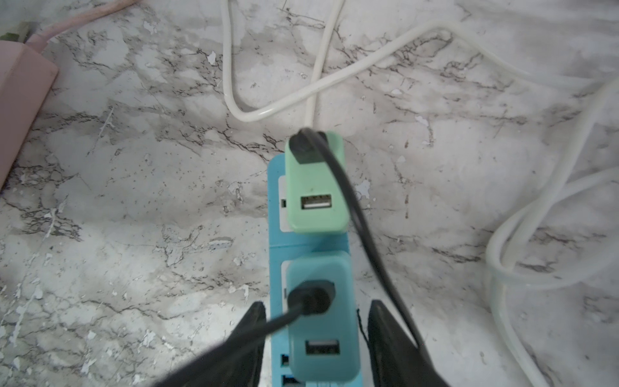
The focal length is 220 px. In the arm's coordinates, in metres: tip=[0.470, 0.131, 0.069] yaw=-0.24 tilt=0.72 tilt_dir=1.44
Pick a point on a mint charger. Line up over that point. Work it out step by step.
Mint charger: pixel (315, 188)
Going straight down, the gripper lands at: (312, 315)
Offset right in the picture ~ 0.002 m
Offset up in the picture ~ 0.049 m
Picture right, in the arm's axes = (cos(yaw), sin(yaw)) = (cos(-0.24), sin(-0.24)) = (0.971, -0.238)
Picture up, in the arm's axes = (-sin(yaw), cos(yaw)) = (0.238, 0.971)
Move = offset right * picture right + offset up * picture up = 0.002 * (0.971, -0.238) + 0.049 * (0.238, 0.971) = (0.014, 0.047) m
New position = tip + move = (0.470, 0.131) + (0.014, 0.047) = (0.484, 0.178) m
Distance to move = sqrt(0.014**2 + 0.047**2) = 0.049 m
Lined up to begin with (within 0.02 m)? 0.049 >= 0.02, so no
